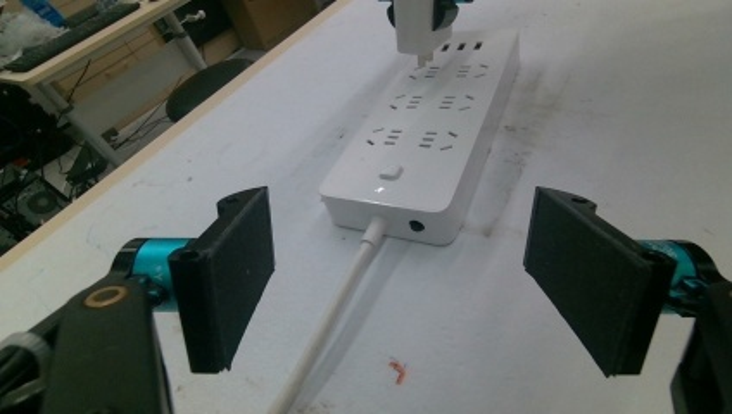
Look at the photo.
Could you estimate how far pixel (523, 173) is from the camera?
~23.8 cm
Report the depth value at pixel (644, 64).
~28.2 cm
What's the straight distance from pixel (523, 173) over to pixel (18, 169)?
~173.1 cm
